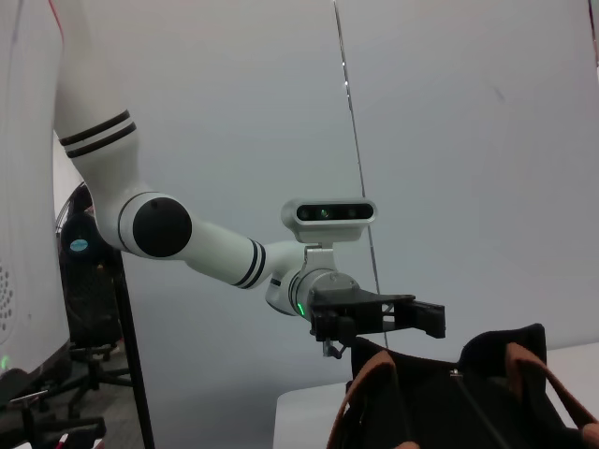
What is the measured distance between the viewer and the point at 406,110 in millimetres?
902

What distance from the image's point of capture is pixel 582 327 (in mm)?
937

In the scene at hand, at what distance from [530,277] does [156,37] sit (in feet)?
2.31

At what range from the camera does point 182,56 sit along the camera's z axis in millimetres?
883

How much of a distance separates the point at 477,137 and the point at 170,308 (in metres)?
0.56

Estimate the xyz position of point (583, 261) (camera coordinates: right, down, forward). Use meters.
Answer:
(0.450, 0.058, 0.928)

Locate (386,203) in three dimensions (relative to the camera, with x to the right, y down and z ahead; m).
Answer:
(0.129, -0.036, 0.909)

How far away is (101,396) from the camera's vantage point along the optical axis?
7.975ft

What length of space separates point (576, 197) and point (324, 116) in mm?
426

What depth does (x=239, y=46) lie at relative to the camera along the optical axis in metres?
0.89

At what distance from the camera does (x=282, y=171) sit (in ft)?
2.95

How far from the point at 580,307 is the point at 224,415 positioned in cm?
60.7

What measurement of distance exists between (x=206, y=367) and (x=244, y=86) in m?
0.45

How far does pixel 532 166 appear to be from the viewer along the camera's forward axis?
36.00 inches

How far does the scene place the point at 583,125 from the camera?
2.992 ft

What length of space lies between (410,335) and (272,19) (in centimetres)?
55.0

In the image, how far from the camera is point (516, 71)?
0.91 meters

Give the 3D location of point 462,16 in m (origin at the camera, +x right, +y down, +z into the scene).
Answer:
(0.247, -0.330, 0.898)
